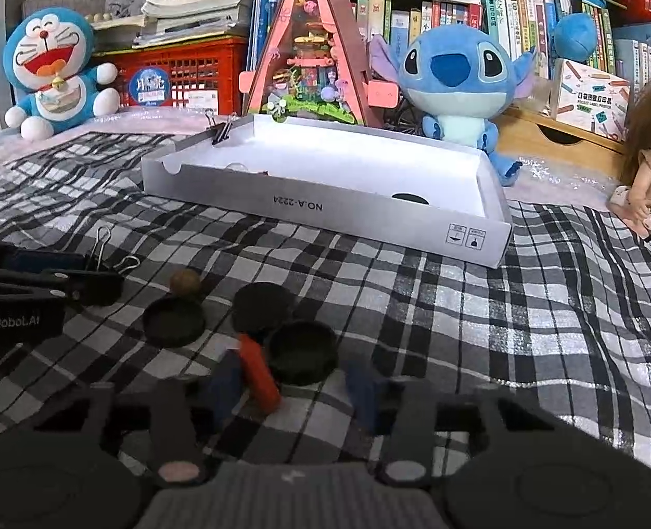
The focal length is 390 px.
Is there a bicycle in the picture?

No, there isn't.

How far away does pixel x=74, y=294 sit from the point where this was shot? Use centimeters. Number only.

16.1

What's the depth of the white box located at x=330, y=209 in this frame? Use centimeters. Number only.

27.2

For this image, determine the depth of the orange stick located at x=259, y=370. Use centimeters. Number only.

15.1

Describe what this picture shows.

Black robot grippers reach over a black and white checked cloth with small dark round objects and an open white box on it, with plush toys and books behind.

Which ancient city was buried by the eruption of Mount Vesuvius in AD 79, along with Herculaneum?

Pompeii

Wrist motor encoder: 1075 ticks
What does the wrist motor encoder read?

1075 ticks

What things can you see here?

Two blue plush toys, a shallow white box, rows of books, a red basket, round black lids, an orange object, a checked cloth and black gripper parts.

Estimate depth: pixel x=599, y=377. Use centimeters. Number only.

16.2

